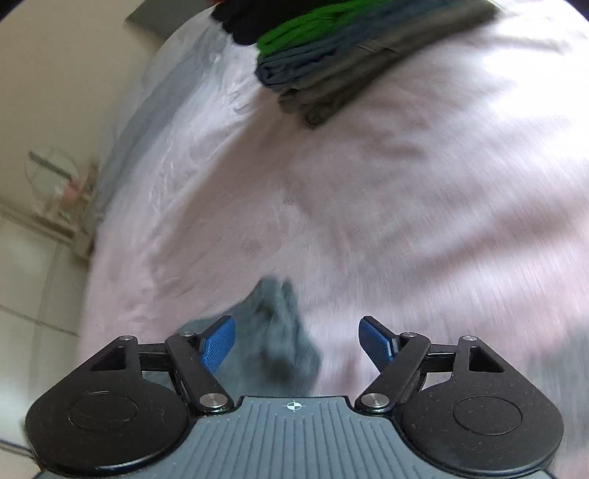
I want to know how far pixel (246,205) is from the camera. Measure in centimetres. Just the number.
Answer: 32.7
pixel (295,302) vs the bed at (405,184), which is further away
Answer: pixel (295,302)
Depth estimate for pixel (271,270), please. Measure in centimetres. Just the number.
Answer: 25.6
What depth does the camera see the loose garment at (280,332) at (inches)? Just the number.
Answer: 8.1
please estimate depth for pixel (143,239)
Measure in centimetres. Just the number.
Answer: 52.9
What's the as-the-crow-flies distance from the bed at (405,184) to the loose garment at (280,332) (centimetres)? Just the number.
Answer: 14.4
